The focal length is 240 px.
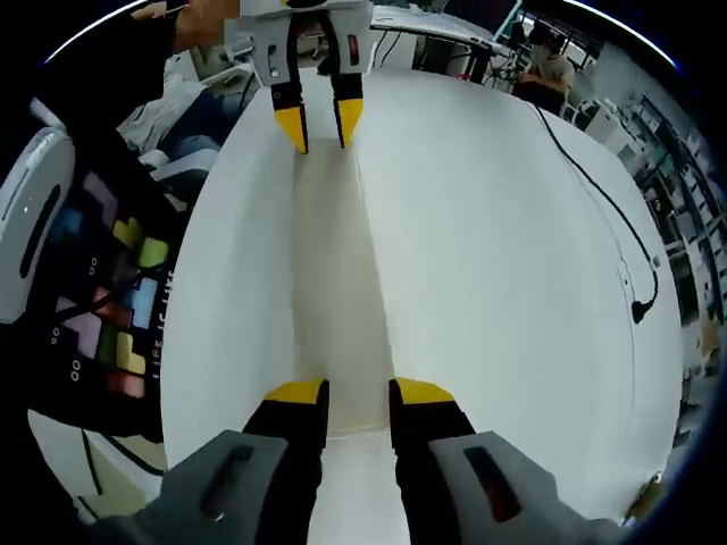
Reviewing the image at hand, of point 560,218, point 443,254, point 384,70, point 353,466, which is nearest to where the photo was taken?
point 353,466

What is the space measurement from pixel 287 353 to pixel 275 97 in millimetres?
194

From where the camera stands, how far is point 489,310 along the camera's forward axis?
0.572 feet

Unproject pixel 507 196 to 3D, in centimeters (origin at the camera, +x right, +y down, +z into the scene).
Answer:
(16.7, -8.6, 22.5)

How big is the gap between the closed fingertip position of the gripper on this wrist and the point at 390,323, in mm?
46

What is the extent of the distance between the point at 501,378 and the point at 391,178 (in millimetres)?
207

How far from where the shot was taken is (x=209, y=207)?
0.204 m

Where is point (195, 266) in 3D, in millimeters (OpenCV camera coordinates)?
(-148, -6, 179)

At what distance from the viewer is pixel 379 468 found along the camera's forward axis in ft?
0.413

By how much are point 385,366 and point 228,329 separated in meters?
0.120

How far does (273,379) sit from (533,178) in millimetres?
373

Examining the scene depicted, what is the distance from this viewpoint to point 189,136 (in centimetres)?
49.2

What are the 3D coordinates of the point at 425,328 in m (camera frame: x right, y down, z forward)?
(0.048, 0.041, 0.168)

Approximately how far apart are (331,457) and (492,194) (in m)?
0.286

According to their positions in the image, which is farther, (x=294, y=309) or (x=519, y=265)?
(x=519, y=265)

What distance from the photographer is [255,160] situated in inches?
9.02

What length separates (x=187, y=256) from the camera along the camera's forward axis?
0.182 meters

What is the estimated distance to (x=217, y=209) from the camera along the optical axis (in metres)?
0.203

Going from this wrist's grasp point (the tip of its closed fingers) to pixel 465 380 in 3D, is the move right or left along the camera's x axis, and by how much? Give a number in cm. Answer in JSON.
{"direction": "right", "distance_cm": 6.7}

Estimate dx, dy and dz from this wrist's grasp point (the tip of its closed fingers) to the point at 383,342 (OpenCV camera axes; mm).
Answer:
(2, -16, 3)

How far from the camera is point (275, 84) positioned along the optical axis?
130mm

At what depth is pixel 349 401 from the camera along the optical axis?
11.7 cm

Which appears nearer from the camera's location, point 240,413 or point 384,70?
point 240,413

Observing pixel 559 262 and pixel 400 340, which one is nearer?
pixel 400 340

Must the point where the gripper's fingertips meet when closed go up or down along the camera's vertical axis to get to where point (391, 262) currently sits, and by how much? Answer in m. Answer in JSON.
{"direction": "up", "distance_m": 0.063}

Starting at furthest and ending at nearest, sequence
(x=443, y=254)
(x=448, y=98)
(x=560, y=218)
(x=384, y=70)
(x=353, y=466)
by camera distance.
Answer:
(x=384, y=70), (x=448, y=98), (x=560, y=218), (x=443, y=254), (x=353, y=466)

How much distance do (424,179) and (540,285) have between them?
0.158 meters
